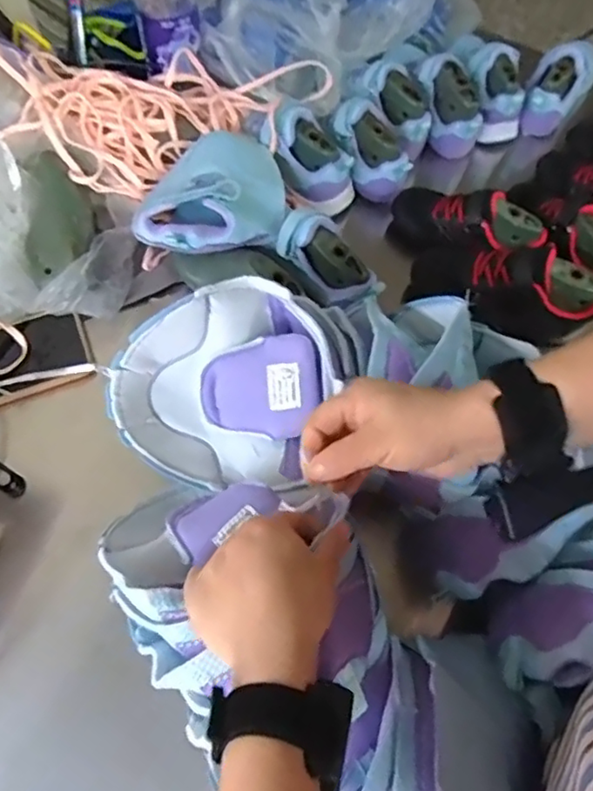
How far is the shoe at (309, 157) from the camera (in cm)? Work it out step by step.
Edge pixels: (275, 112), (353, 200)
True span parallel to the image plane: about 12.6 cm
Span in pixels = sqrt((353 - 275)^2 + (200 - 112)^2) = 118 px
Focal length: about 590 px
Distance from the camera = focal length * true span / span in pixels = 590 * 12.6 / 118 = 63.0 cm
